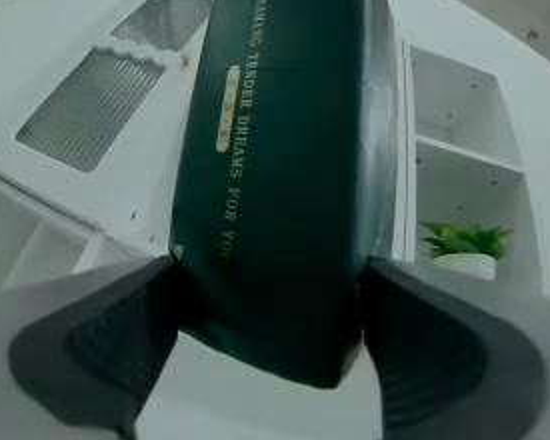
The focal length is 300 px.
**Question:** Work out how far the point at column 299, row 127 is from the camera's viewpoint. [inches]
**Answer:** 3.4 inches

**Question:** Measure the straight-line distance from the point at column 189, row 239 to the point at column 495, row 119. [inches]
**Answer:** 31.5 inches

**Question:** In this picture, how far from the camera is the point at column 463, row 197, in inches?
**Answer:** 24.3 inches

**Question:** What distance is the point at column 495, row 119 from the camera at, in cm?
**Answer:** 61.6 centimeters

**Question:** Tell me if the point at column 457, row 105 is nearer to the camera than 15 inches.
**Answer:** no

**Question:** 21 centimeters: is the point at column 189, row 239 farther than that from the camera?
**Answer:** no

